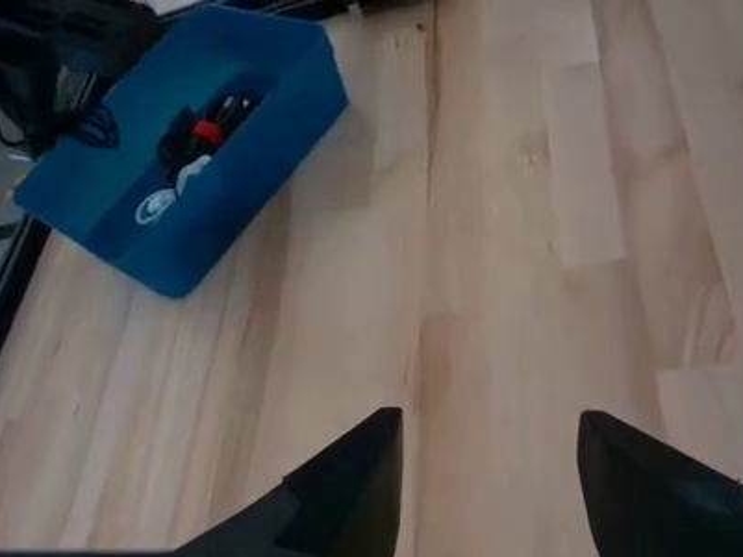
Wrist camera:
Measured sideways from the fingers, the position of the bin at pixel <154, 239> is 22.3 cm left.
The forward offset of the bin at pixel <154, 239> from the gripper's fingertips along the approach axis is 33.7 cm.
